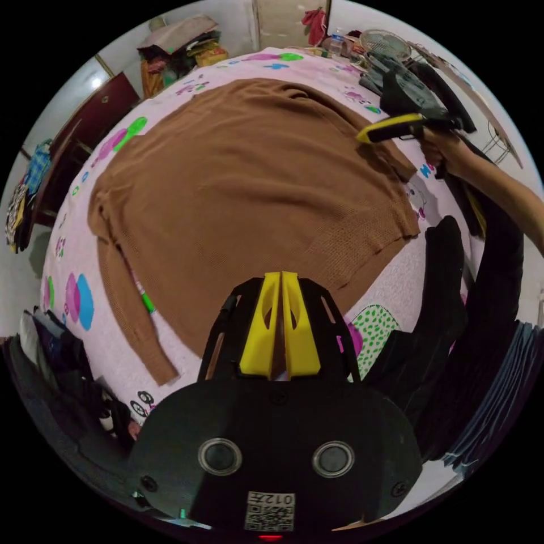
Is pixel 332,395 set back farther from the camera than pixel 353,216? Answer yes or no.
Answer: No
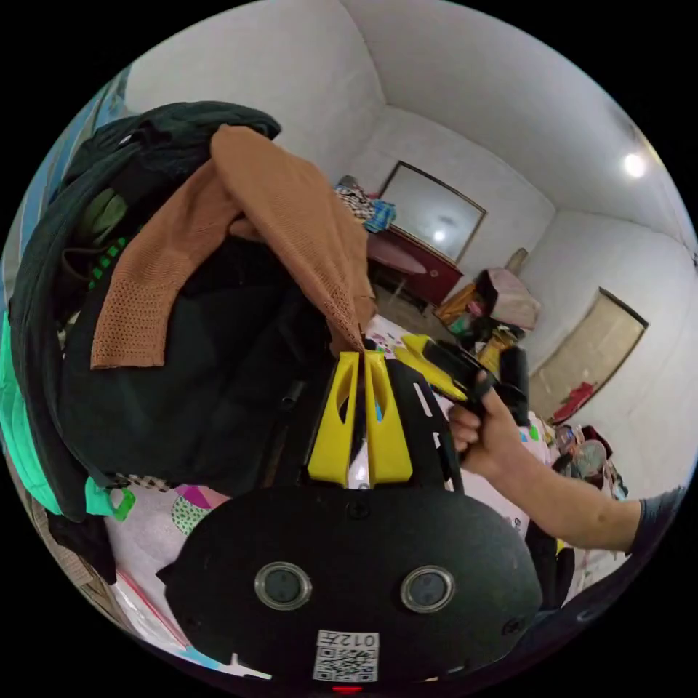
Is pixel 523,325 set back farther from the camera than pixel 422,257? Answer yes or no.
Answer: No
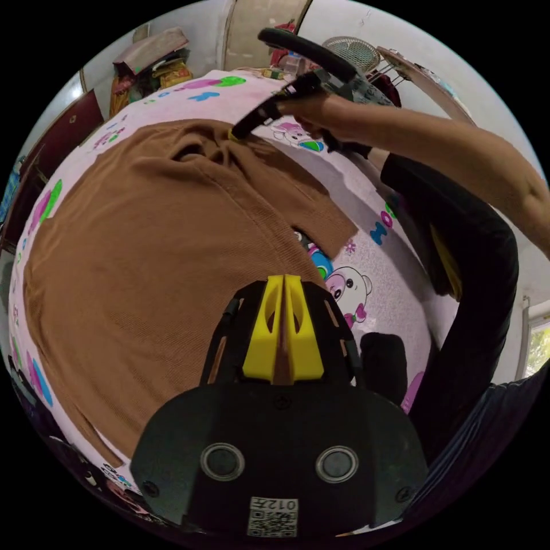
Is pixel 192,274 set back farther from the camera than pixel 376,264? Answer yes or no.
Answer: No
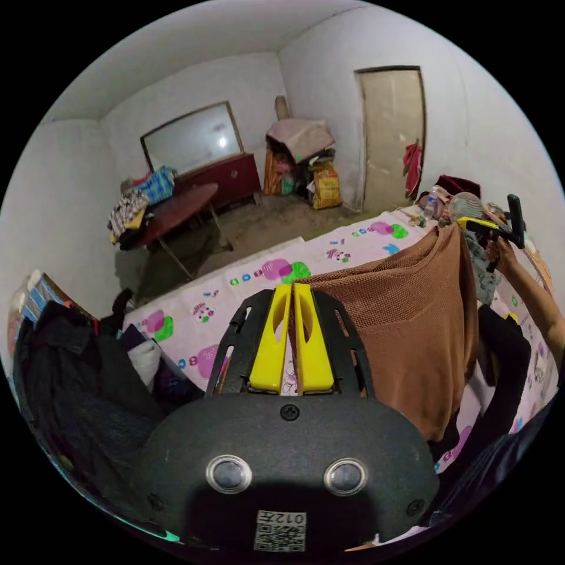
Is pixel 241,192 set back farther from the camera than pixel 421,186? Answer yes or no.
Answer: Yes
